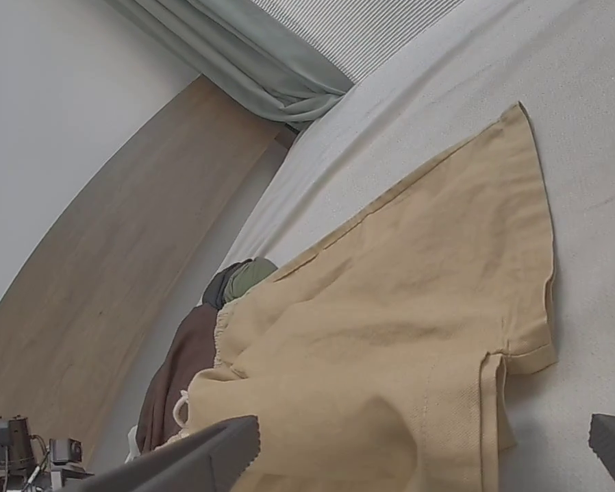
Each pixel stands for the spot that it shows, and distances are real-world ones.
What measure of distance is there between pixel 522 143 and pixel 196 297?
103.5cm

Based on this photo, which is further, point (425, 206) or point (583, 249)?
point (425, 206)

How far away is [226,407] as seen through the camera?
20.1 centimetres

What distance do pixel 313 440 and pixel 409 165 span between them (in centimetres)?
31.4

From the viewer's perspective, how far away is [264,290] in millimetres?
461

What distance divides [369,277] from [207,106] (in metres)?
1.274

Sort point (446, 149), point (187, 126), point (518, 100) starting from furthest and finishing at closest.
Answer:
point (187, 126), point (446, 149), point (518, 100)

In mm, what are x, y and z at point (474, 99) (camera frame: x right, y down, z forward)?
(174, -162, 337)

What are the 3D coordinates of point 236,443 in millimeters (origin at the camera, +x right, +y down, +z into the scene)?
(-21, 52, 91)

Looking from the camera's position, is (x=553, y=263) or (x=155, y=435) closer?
(x=553, y=263)

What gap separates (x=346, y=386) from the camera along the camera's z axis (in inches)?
5.67

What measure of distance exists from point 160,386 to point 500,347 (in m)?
0.576

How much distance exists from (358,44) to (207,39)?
54.9 cm

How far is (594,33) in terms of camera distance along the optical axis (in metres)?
0.217

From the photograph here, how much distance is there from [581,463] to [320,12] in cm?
139.2

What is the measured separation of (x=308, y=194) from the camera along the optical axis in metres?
0.660

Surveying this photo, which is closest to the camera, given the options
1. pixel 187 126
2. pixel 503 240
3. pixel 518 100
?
pixel 503 240

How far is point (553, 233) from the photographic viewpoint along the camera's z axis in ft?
0.524

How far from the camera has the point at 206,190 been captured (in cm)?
122.4

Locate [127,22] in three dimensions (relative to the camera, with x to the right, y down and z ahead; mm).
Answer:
(-796, -879, 1315)

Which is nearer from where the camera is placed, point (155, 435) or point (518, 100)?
point (518, 100)

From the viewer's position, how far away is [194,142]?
4.126 ft

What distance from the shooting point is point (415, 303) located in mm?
209
